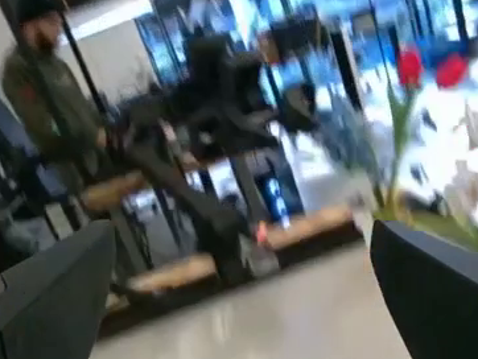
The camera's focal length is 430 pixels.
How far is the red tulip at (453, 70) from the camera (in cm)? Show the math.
Physical size ≈ 5.2 cm
Opposite edges: (438, 86), (464, 59)
Size in the image = √((464 − 438)² + (86 − 59)²) = 37 px
Distance from the camera = focal length × physical size ÷ size in the image = 430 × 5.2 ÷ 37 = 60.4 cm
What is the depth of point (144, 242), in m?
1.96
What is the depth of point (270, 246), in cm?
85.3
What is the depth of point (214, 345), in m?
0.67
